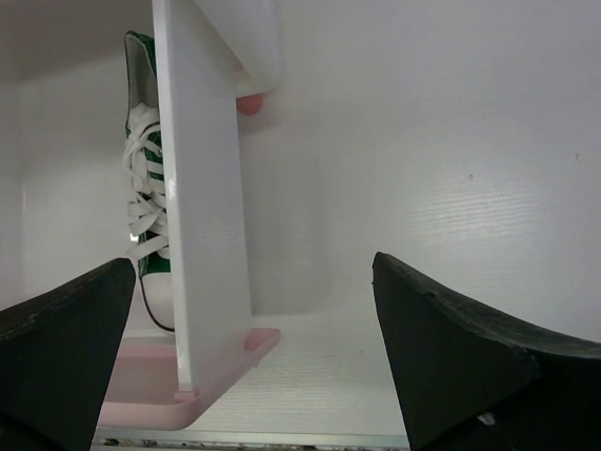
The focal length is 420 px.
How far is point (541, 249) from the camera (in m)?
0.38
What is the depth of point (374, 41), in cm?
44.1
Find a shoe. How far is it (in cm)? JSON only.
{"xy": [143, 156], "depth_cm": 32.5}
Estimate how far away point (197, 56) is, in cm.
28.0
